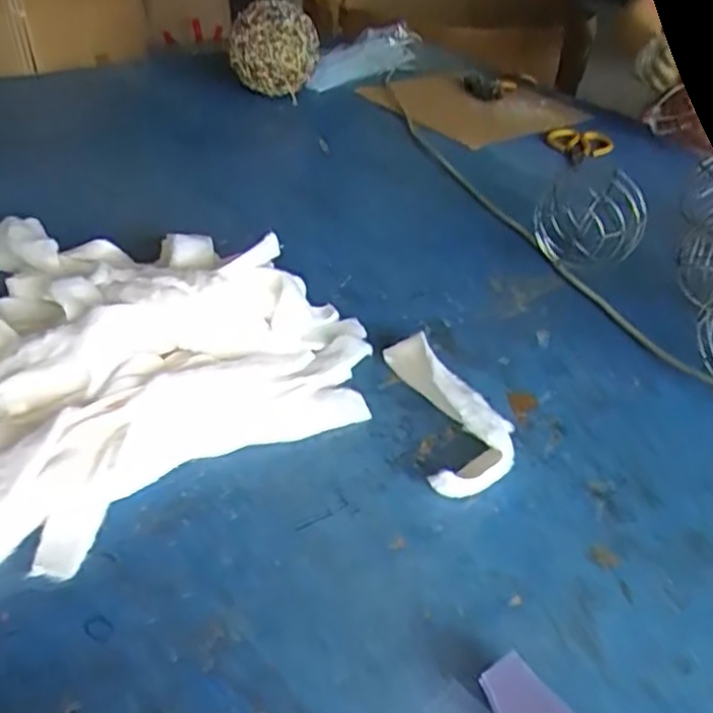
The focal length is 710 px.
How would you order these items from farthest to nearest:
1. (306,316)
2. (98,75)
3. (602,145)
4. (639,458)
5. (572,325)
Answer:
(98,75), (602,145), (572,325), (306,316), (639,458)

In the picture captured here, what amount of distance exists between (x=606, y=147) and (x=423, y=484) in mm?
916

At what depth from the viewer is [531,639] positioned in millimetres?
443

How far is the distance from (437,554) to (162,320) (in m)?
0.300

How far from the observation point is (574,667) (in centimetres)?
43.0

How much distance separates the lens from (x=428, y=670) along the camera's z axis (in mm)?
421

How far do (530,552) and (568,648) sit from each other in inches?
2.82

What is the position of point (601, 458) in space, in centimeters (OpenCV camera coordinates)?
(20.0, 8.3, 58.1)

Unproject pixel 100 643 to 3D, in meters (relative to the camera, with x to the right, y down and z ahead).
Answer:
(-0.152, 0.170, 0.422)

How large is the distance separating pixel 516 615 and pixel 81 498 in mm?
303

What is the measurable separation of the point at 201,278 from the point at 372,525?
0.874 ft

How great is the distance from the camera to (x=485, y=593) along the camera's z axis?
0.469m

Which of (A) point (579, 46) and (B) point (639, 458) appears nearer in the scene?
(B) point (639, 458)

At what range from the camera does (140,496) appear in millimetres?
517

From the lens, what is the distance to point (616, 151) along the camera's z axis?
1.229m

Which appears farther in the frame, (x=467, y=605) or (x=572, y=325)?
(x=572, y=325)

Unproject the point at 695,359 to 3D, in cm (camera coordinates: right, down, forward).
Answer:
(32.1, 0.2, 67.5)

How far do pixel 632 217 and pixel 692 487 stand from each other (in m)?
0.369

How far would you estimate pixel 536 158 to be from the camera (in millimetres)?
1237

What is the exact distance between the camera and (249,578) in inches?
18.31

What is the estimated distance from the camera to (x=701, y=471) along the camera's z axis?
0.580 metres

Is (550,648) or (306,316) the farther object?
(306,316)

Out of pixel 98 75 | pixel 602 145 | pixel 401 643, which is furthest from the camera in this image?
pixel 98 75
